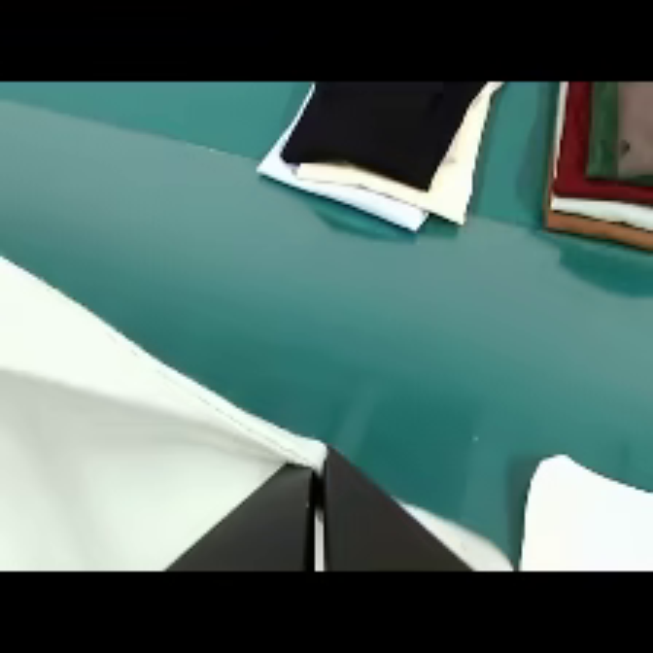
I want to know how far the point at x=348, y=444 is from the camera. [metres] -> 0.617 m
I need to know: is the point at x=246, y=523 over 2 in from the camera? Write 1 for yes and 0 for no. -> 1
